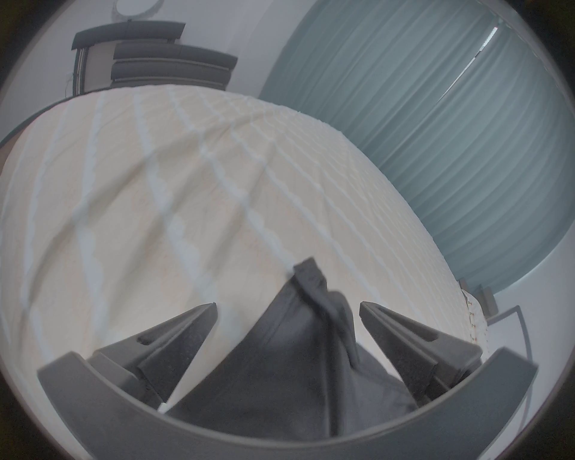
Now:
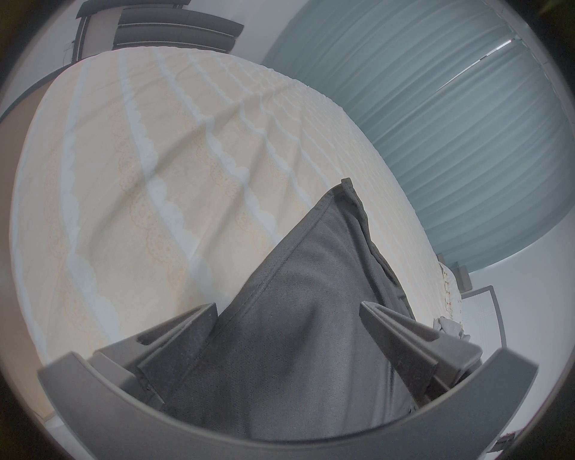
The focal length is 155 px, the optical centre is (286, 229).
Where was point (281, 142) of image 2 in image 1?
[207, 208]
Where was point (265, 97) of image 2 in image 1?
[214, 132]
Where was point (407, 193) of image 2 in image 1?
[422, 217]
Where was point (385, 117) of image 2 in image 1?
[390, 136]
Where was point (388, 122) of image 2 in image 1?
[394, 141]
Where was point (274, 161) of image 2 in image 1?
[172, 259]
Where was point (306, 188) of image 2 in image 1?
[234, 303]
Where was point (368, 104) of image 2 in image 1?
[370, 125]
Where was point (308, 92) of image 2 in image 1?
[297, 117]
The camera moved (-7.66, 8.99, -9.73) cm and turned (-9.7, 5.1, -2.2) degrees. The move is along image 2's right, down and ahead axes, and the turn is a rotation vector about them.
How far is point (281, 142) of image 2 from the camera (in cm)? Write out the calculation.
Same point in image 1: (207, 208)
Lens distortion: too large to triangulate
Estimated depth ≈ 21.9 cm
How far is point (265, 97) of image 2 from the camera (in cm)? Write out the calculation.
Same point in image 1: (214, 132)
Lens distortion: too large to triangulate
Estimated depth ≈ 26.3 cm
